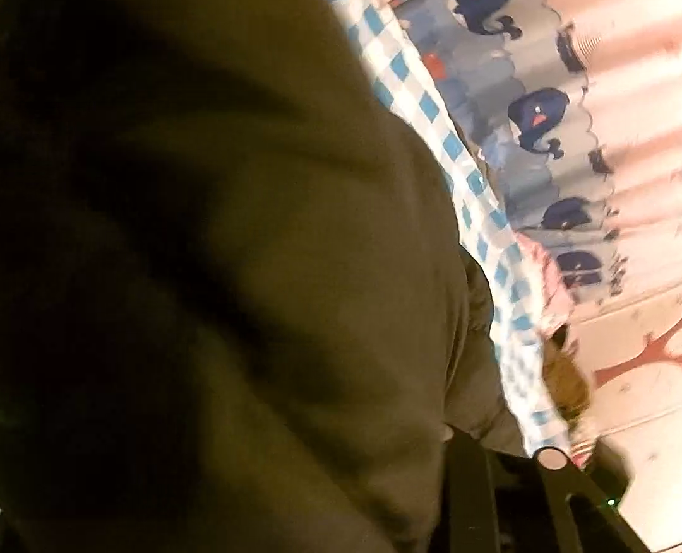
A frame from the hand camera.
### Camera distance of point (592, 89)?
Point (592, 89) sits about 33.6 inches away.

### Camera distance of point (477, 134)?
Point (477, 134) sits about 40.1 inches away.

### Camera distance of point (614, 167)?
Point (614, 167) sits about 39.7 inches away.

